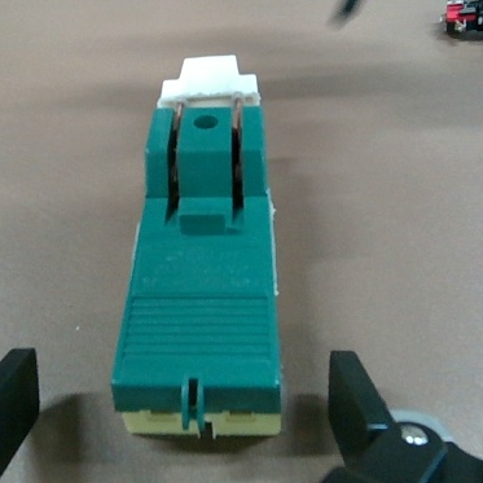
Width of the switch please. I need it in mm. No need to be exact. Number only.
43

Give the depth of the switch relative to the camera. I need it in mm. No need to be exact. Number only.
147

